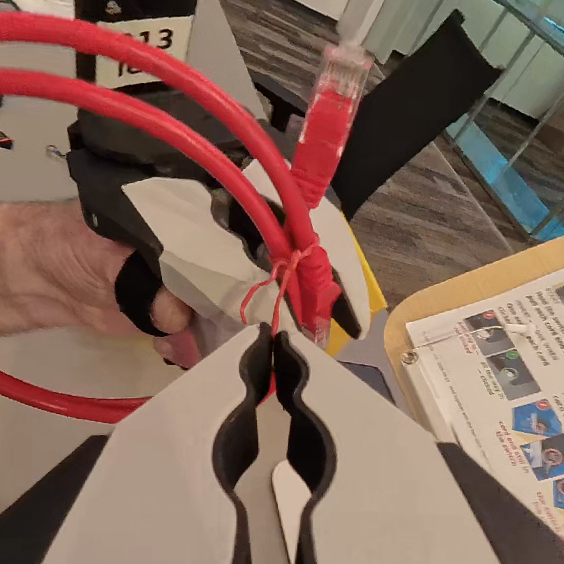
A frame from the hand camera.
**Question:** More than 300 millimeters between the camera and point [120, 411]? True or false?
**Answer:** False.

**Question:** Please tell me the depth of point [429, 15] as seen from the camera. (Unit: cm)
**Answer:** Point [429, 15] sits about 529.9 centimeters away.

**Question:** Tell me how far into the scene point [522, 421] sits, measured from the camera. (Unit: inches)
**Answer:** Estimated at 14.7 inches.

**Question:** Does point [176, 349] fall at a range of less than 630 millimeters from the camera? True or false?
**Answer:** True.

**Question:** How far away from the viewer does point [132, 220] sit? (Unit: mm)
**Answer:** About 198 millimeters.

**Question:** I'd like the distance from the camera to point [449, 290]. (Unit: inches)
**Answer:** Somewhere near 18.6 inches.

